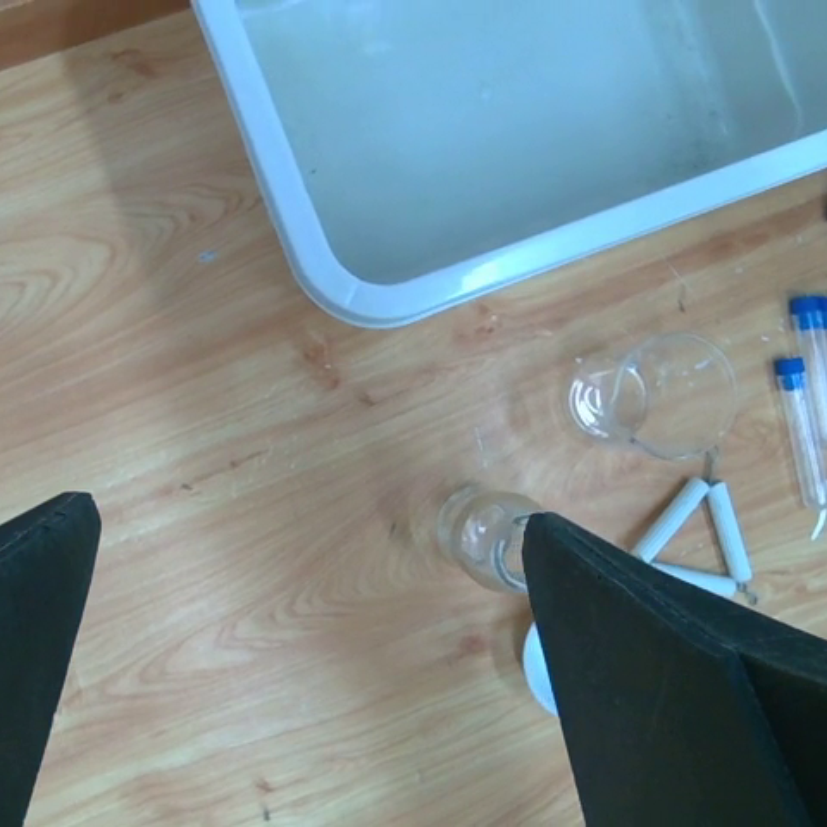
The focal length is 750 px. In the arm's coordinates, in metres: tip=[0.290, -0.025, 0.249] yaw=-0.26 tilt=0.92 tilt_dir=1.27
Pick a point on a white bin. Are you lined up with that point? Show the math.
White bin: pixel (486, 136)
Where the gripper would land if lowered vertically: (284, 478)
Offset right in the picture ≈ 0.104 m
Offset up in the picture ≈ 0.182 m
Picture right, in the arm's axes = (cos(yaw), sin(yaw)) = (cos(-0.26), sin(-0.26)) = (0.966, -0.257)
Picture up, in the arm's axes = (-sin(yaw), cos(yaw)) = (0.257, 0.966)
Move = offset right × picture right + offset up × picture up = 0.104 × (0.966, -0.257) + 0.182 × (0.257, 0.966) = (0.147, 0.149) m
Target = tip + move = (0.290, -0.025) + (0.147, 0.149) = (0.437, 0.124) m
Length of the move = √(0.147² + 0.149²) = 0.209 m
Lined up (within 0.02 m)? 0.209 ≥ 0.02, so no
